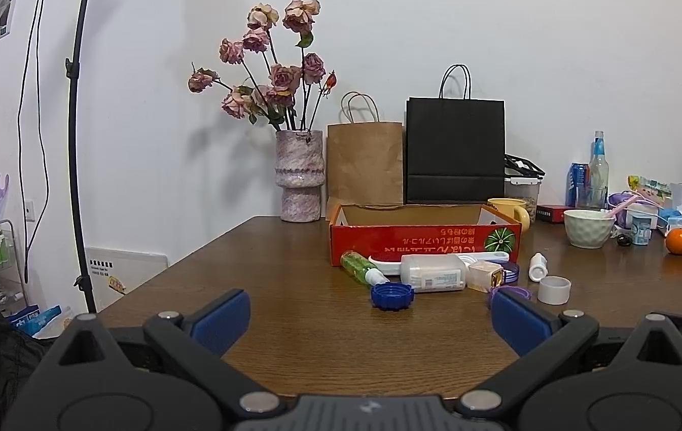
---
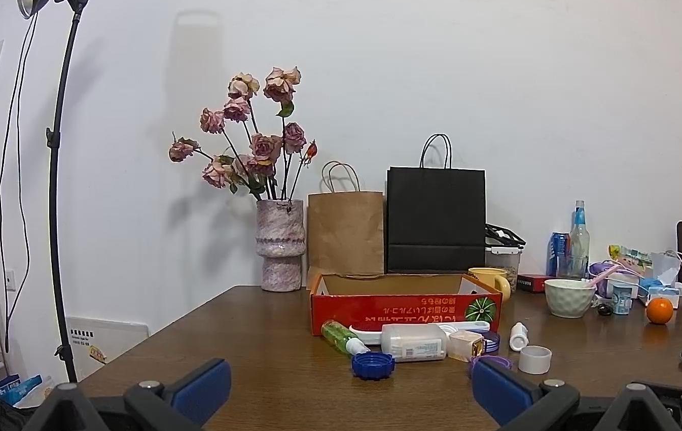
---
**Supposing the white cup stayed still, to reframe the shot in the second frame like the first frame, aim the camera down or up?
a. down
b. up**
a

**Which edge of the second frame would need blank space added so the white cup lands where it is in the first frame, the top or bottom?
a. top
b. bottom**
b

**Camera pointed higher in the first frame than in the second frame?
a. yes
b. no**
b

